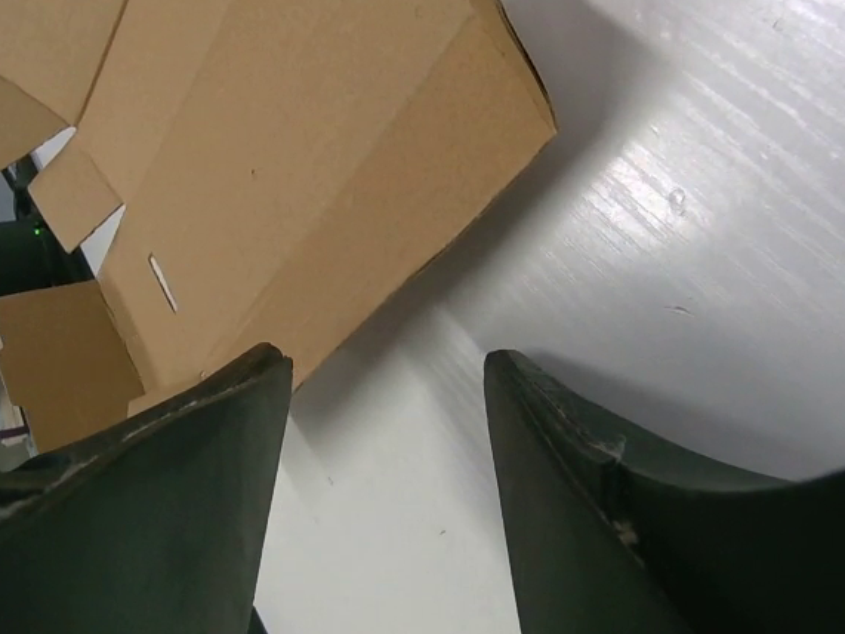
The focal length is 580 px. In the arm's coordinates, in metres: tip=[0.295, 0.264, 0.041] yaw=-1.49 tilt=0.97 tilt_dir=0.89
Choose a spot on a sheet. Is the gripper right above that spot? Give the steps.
Sheet: pixel (295, 154)
Where the gripper would land: (458, 330)
Gap right in the image ≈ -0.065 m
Gap up in the image ≈ 0.046 m
Image right, in the arm's axes = (cos(yaw), sin(yaw)) = (cos(-1.49), sin(-1.49)) = (0.081, -0.997)
Image up, in the arm's axes = (-sin(yaw), cos(yaw)) = (0.997, 0.081)
Move = gap right * image right + gap up * image up = -0.065 * (0.081, -0.997) + 0.046 * (0.997, 0.081) = (0.041, 0.069) m
Target = tip + move = (0.295, 0.264) + (0.041, 0.069) = (0.336, 0.333) m
Length of the move = sqrt(0.041^2 + 0.069^2) = 0.080 m
Lined up (within 0.02 m)? 0.080 >= 0.02, so no
